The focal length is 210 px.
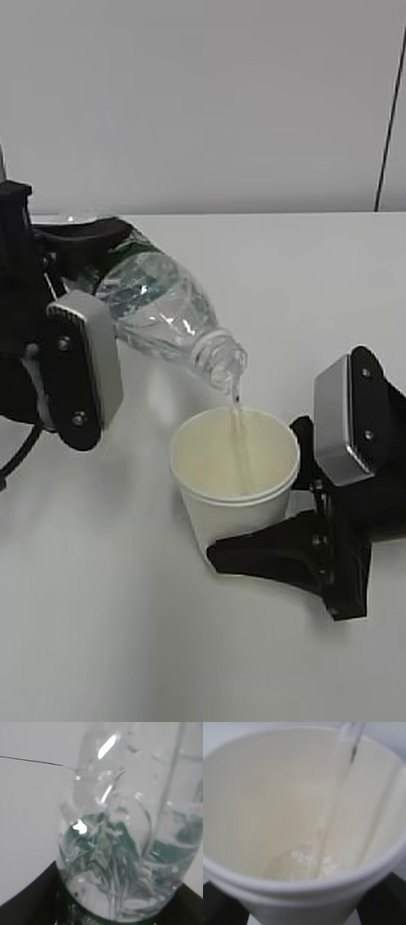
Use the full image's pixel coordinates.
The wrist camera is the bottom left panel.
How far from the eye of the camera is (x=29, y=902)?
78 mm

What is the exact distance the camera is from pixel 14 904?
0.077m

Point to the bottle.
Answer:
[135,840]

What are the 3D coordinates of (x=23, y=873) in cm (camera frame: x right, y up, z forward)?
(-14.3, -9.1, 39.0)

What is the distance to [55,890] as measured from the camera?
0.089 meters

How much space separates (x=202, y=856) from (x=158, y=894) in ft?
0.647

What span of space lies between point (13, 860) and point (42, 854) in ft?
0.184

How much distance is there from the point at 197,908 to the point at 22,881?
36.6 cm

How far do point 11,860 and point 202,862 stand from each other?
1.056 feet

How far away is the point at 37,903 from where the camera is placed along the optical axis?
0.078 metres

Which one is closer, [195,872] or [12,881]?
[195,872]

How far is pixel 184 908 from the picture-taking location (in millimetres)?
77

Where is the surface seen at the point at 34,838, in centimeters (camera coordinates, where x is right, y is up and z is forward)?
(-12.4, -2.7, 39.4)

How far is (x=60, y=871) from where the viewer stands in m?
0.102

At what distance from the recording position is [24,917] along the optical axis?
6.8cm

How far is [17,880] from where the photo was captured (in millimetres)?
387

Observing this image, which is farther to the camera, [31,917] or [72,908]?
[72,908]
